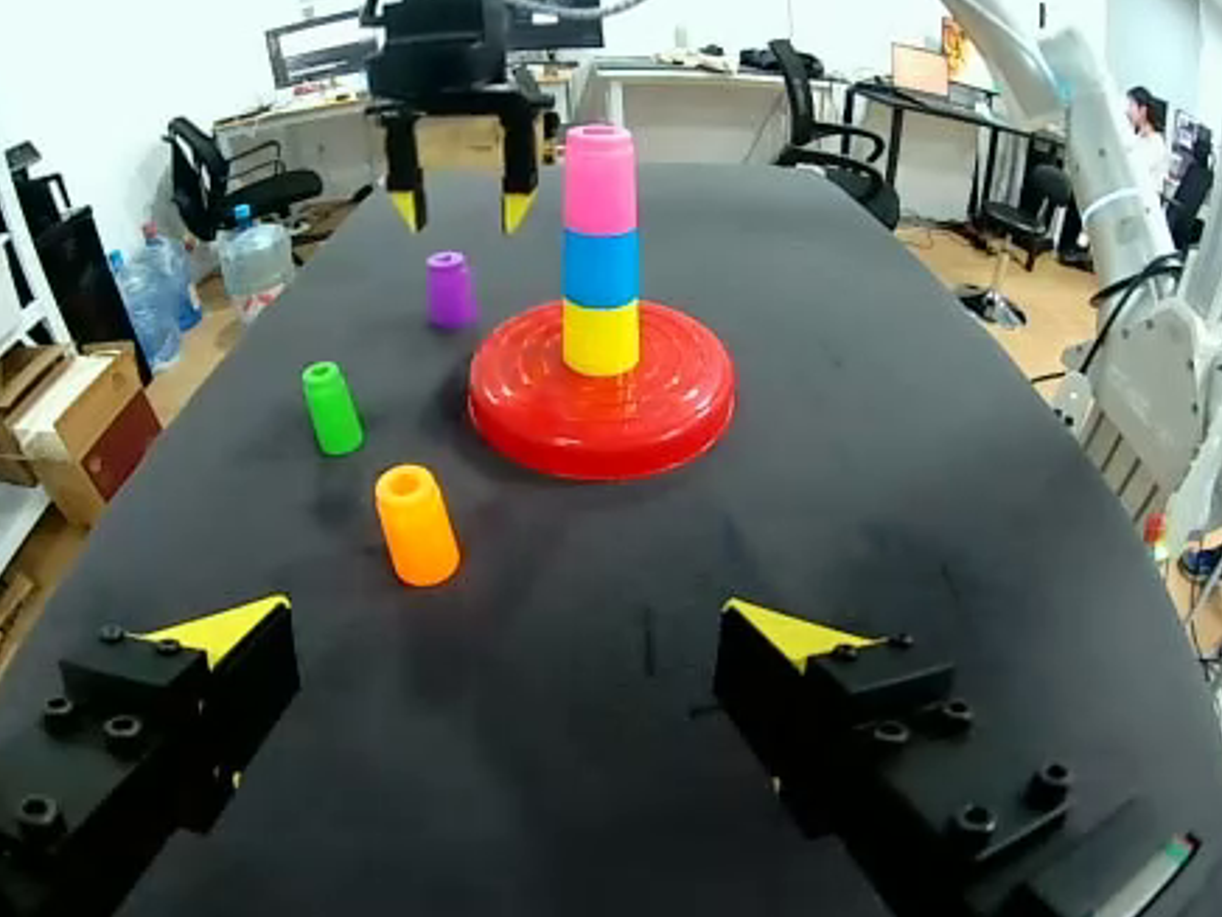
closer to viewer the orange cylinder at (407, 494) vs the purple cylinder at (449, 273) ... The orange cylinder.
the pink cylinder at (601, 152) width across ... 3.7 cm.
